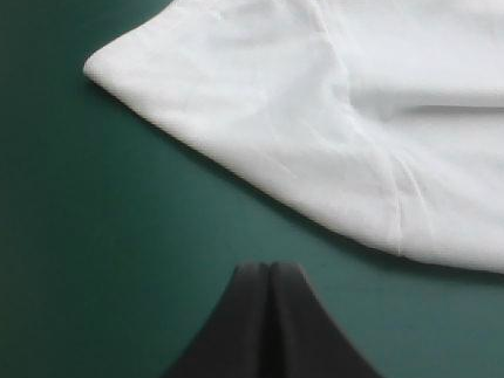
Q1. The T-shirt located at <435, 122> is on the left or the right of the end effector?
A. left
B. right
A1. B

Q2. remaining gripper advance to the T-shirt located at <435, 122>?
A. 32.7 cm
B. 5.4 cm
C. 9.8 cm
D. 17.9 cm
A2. D

